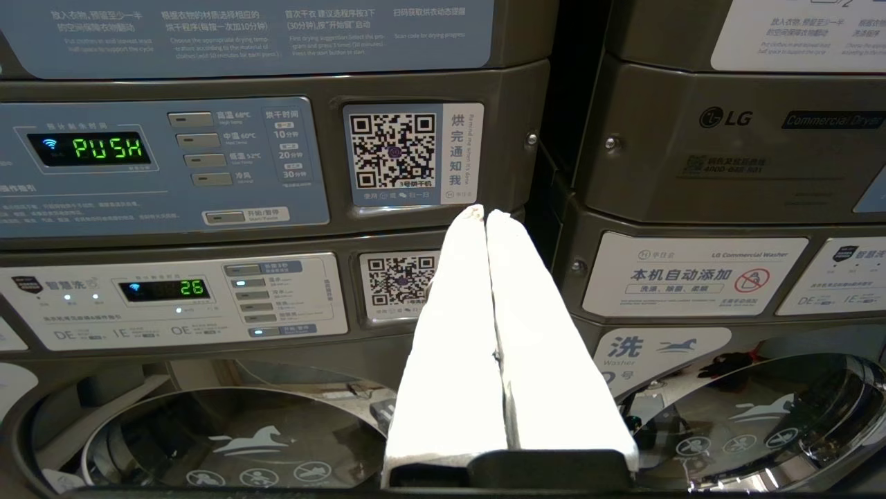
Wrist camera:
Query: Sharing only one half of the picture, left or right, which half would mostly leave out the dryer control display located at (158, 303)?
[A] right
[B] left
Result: [A] right
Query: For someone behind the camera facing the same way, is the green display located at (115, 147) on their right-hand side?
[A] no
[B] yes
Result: [A] no
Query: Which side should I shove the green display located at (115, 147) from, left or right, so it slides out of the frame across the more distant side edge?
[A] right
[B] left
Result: [B] left
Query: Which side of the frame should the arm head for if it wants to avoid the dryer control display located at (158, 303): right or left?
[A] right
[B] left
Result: [A] right
